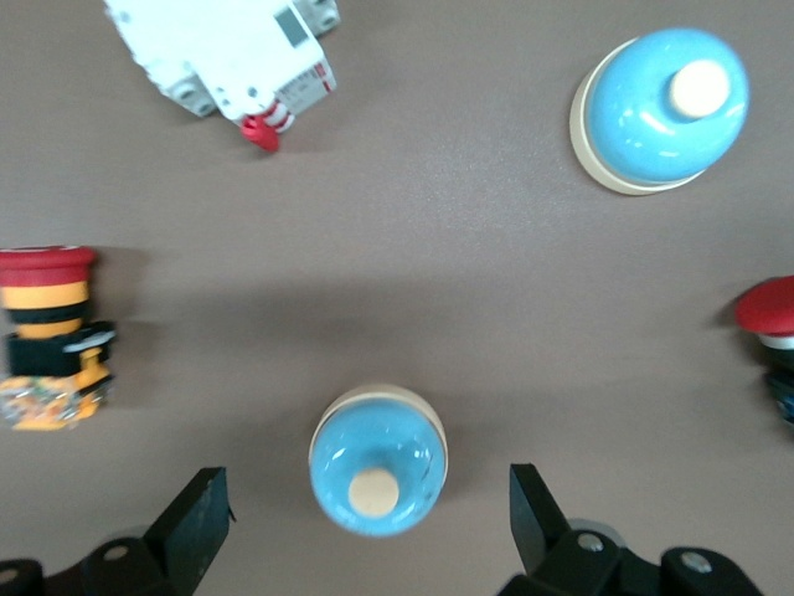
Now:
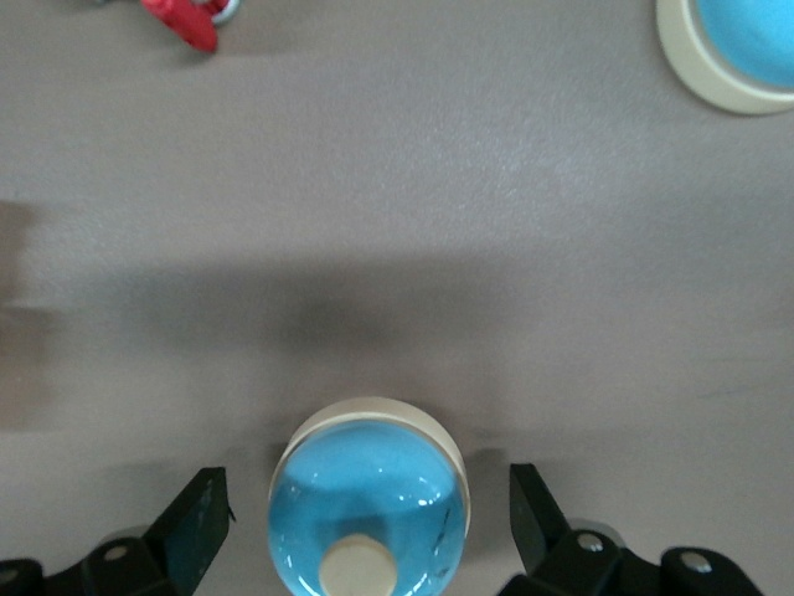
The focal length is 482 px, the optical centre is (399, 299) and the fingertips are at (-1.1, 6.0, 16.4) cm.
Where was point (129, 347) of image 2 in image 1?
[212, 348]
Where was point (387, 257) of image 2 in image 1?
[391, 288]
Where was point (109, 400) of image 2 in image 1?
[196, 386]
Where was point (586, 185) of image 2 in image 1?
[526, 240]
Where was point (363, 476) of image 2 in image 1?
[376, 434]
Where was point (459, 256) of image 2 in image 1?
[441, 287]
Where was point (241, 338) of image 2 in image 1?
[291, 341]
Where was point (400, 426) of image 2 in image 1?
[400, 402]
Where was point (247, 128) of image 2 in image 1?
[297, 201]
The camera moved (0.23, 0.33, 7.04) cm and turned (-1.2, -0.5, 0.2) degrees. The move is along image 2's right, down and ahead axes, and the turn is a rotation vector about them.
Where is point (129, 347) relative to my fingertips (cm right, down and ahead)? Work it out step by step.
Match in image 1: (212, 348)
Lens distortion: small
Corrected for the turn = (212, 348) rotated by (1.2, 0.5, -0.2) degrees = (217, 338)
Disparity in x = 217 - 129 = 88 px
Pixels from centre = 217 - 399 = -182 px
Depth = (focal length * move right - pixels from centre * move ahead) / disparity = (482 * 0.23 - (-182) * 7.04) / 88 = (110.86 - (-1281.28)) / 88 = 1392.14 / 88 = 15.8 cm
Right of the camera = (x - centre x) * depth / focal length = (129 - 399) * 15.8 / 482 = -8.9 cm
Down from the camera = (y - centre y) * depth / focal length = (347 - 299) * 15.8 / 482 = 1.6 cm
Offset = (right, down, depth) - fingertips = (-8.9, 1.6, 15.8) - (-1.1, 6.0, 16.4) = (-7.8, -4.4, -0.6) cm
Is that point where the fingertips would close? no
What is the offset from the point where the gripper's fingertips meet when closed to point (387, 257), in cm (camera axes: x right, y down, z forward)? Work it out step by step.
Match in image 1: (391, 288)
Lens distortion: small
Corrected for the turn = (391, 288) rotated by (1.2, 0.5, -0.2) degrees = (395, 278)
Disparity in y = 278 - 257 = 21 px
Pixels from centre = 278 - 299 = -21 px
Depth = (focal length * move down - pixels from centre * move ahead) / disparity = (482 * 0.33 - (-21) * 7.04) / 21 = (159.06 - (-147.84)) / 21 = 306.9 / 21 = 14.6 cm
Right of the camera = (x - centre x) * depth / focal length = (387 - 399) * 14.6 / 482 = -0.4 cm
Down from the camera = (y - centre y) * depth / focal length = (257 - 299) * 14.6 / 482 = -1.3 cm
Offset = (right, down, depth) - fingertips = (-0.4, -1.3, 14.6) - (-1.1, 6.0, 16.4) = (0.7, -7.3, -1.8) cm
Is that point where the fingertips would close? no
